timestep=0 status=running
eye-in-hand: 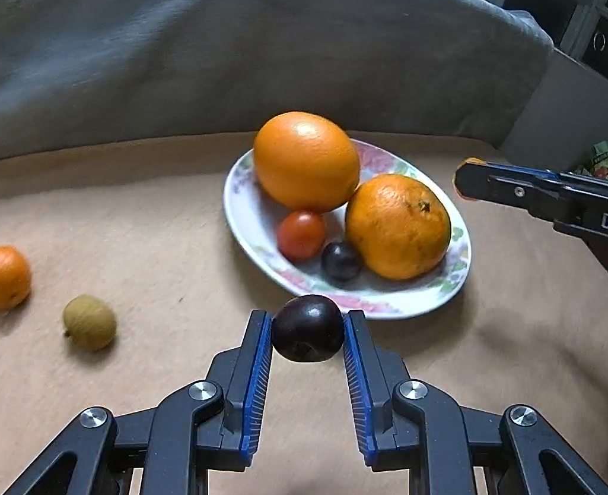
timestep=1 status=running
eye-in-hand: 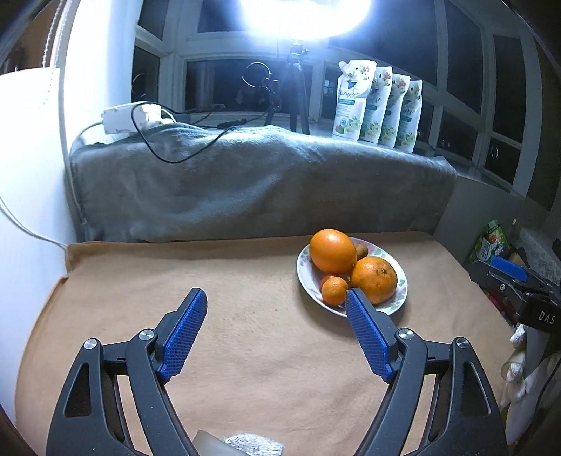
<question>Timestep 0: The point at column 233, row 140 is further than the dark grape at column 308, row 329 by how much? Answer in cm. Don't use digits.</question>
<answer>Seventeen centimetres</answer>
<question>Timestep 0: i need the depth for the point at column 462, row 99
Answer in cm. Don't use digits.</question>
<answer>Thirty-seven centimetres</answer>
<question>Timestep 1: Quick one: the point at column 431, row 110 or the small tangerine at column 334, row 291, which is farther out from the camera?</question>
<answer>The point at column 431, row 110</answer>
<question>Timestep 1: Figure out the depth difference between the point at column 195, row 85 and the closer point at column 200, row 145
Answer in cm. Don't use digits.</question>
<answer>Fifty-three centimetres</answer>
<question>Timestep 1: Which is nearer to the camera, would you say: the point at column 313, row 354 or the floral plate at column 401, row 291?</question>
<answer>The point at column 313, row 354</answer>
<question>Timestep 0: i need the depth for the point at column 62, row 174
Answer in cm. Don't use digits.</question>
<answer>Twenty-three centimetres</answer>
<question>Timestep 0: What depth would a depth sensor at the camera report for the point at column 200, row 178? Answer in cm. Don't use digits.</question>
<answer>Twenty-seven centimetres</answer>
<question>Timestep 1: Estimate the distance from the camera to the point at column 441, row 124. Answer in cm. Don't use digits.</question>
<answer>One hundred two centimetres</answer>
